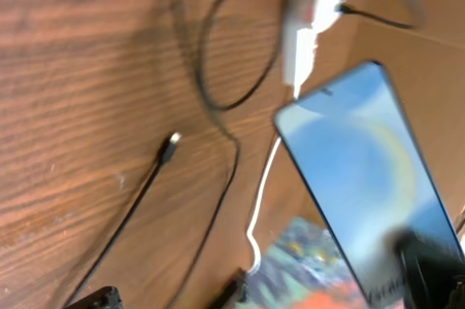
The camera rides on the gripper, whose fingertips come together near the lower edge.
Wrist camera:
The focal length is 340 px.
<question>I'm aiming for the phone @ (x=342, y=128): left or right from here?</question>
<answer>Right</answer>
<question>What distance is the phone @ (x=342, y=128) from the camera at? Give it in centimetres.</question>
<answer>20.5 cm</answer>
<question>wrist view, fingers at the phone @ (x=342, y=128), up or down?</question>
<answer>Up</answer>
